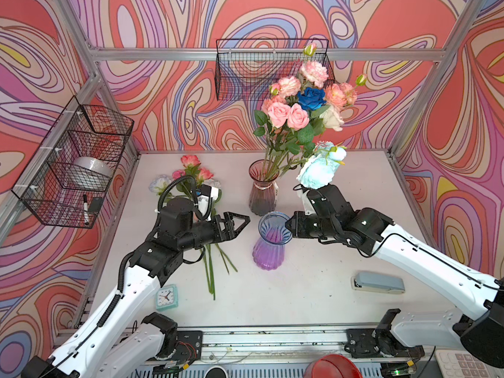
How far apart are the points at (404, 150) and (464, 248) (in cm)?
50.1
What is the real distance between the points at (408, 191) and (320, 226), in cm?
74.6
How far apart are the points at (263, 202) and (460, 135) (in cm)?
68.1
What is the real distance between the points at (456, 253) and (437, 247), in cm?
9.5
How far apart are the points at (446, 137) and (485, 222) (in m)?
0.303
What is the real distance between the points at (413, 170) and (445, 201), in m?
0.231
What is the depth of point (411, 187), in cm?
117.4
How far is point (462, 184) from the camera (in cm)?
87.3
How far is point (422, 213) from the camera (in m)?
1.089
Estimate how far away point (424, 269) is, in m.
0.463
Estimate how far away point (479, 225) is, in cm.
80.4
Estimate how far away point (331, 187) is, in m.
0.573
